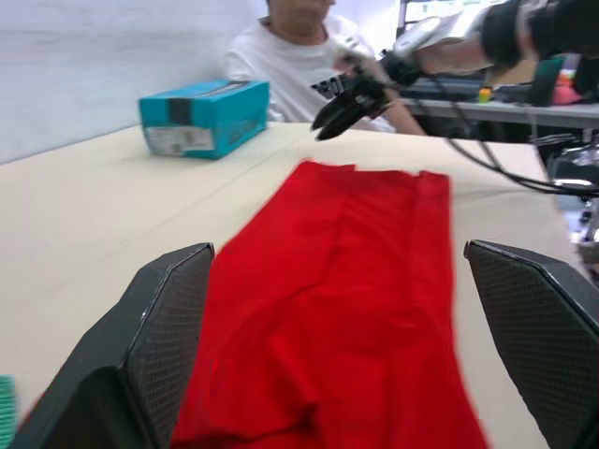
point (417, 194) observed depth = 43.4 centimeters.
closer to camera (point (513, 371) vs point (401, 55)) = Point (513, 371).
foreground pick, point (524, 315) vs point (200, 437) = Point (524, 315).
